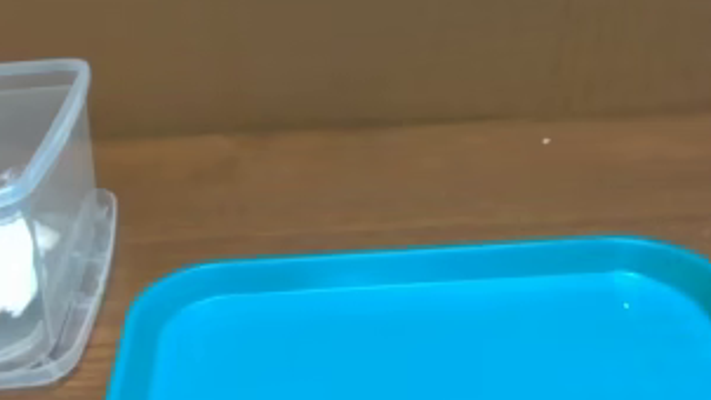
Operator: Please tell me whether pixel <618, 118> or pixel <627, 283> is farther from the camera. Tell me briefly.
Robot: Of pixel <618, 118> and pixel <627, 283>, the camera is farther from pixel <618, 118>.
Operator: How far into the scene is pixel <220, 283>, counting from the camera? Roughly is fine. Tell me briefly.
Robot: Relative to the camera, pixel <220, 283> sits at a depth of 16 inches.
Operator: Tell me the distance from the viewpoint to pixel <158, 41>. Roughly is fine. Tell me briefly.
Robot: The camera sees pixel <158, 41> at a depth of 23 inches.
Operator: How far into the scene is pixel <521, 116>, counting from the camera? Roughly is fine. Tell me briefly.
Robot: Pixel <521, 116> is at a depth of 25 inches.
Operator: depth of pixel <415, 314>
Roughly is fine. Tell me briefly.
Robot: In this image, the depth of pixel <415, 314> is roughly 16 inches.
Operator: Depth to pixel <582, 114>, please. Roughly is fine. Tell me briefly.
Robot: Pixel <582, 114> appears at a camera distance of 25 inches.
